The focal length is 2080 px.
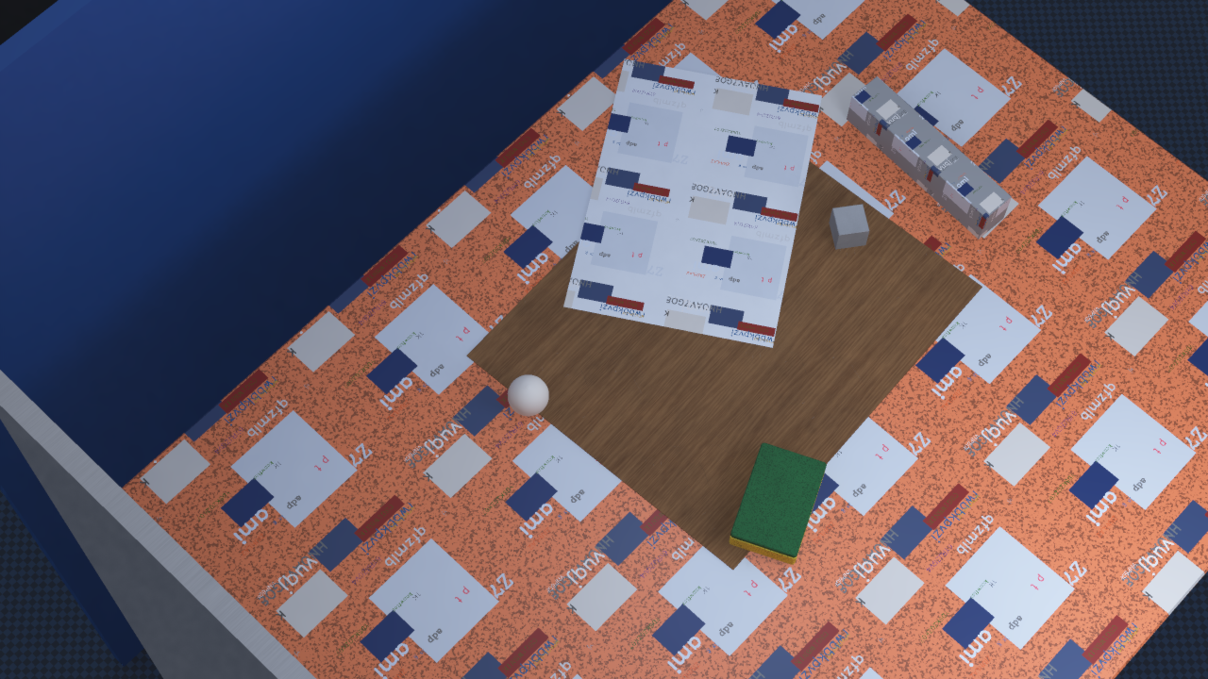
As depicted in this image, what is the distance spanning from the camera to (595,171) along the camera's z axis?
2128 mm

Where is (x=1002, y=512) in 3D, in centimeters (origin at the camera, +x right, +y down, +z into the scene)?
(37.7, 16.4, 197.3)

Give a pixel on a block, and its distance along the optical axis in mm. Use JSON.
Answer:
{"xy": [848, 226], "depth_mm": 2067}

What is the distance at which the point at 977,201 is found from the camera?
2.07 meters

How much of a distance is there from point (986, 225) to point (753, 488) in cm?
37.4

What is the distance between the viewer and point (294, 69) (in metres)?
2.10

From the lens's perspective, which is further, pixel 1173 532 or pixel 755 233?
pixel 755 233

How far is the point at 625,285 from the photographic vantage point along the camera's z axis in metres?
2.07

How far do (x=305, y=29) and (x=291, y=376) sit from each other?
0.34m

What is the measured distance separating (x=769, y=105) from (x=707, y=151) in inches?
3.41

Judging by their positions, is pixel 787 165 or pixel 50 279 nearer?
pixel 50 279

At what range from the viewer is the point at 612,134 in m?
2.15

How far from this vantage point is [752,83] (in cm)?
217.4

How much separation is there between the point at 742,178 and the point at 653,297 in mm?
164

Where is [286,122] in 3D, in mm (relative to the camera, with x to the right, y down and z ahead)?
(-328, -225, 2154)

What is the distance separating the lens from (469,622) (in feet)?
6.30

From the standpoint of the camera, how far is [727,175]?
6.974 feet

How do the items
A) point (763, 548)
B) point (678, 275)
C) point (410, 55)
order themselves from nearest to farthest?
1. point (763, 548)
2. point (678, 275)
3. point (410, 55)
